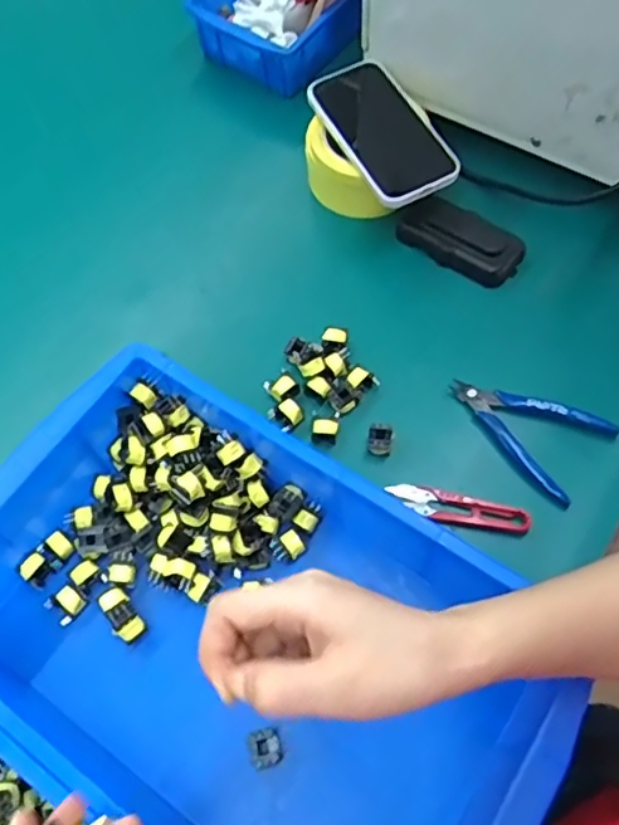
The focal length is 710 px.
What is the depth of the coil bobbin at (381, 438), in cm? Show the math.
Opposite edges: (380, 423), (380, 457)
Actual size ≈ 2.6 cm
Size in the image = 457 − 423 = 34 px
Distance from the camera = focal length × actual size / size in the image = 710 × 2.6 / 34 = 54.3 cm
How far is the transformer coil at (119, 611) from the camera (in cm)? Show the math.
Opposite edges: (106, 589), (138, 640)
Actual size ≈ 4.2 cm
Size in the image = √((138 − 106)² + (640 − 589)²) = 60 px
Distance from the camera = focal length × actual size / size in the image = 710 × 4.2 / 60 = 49.7 cm
